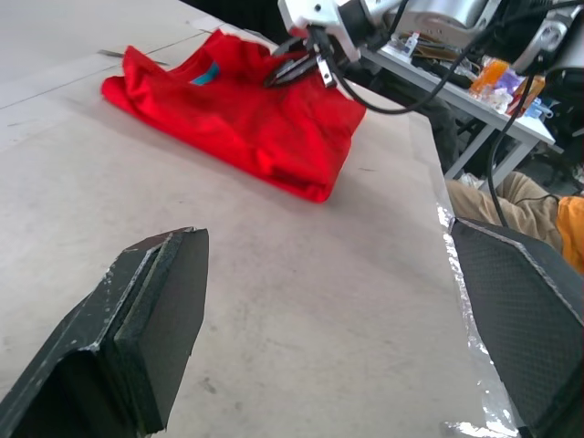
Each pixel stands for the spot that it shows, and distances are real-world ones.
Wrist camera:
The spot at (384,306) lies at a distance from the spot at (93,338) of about 20.5 centimeters.
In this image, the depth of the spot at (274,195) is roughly 27.9 centimeters.
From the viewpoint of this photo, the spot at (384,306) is 23.5 centimeters away.
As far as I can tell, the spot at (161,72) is 29.2 centimeters from the camera.
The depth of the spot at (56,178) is 21.0 centimeters.
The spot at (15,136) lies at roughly 22.4 centimeters from the camera.
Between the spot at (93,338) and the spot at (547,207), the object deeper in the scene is the spot at (547,207).
